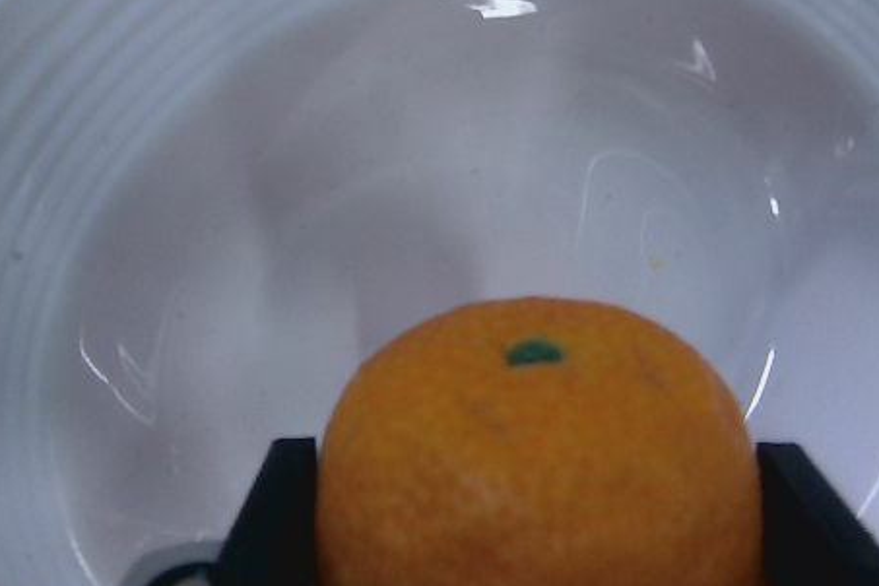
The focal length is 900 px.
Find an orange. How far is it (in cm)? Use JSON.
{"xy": [538, 462], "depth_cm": 11.9}
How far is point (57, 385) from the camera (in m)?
0.143
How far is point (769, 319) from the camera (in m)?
0.190
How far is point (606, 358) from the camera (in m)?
0.135
